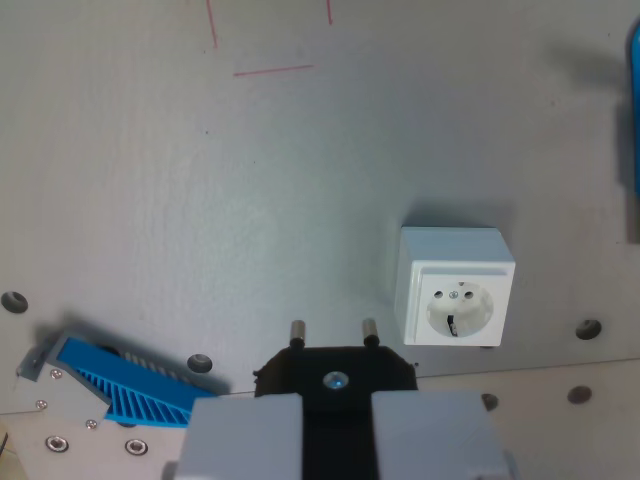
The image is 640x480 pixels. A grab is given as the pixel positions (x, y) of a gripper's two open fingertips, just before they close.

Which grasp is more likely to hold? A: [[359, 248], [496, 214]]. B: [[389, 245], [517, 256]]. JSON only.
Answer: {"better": "B", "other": "slips"}

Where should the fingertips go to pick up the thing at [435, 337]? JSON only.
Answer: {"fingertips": [[385, 321], [513, 284]]}

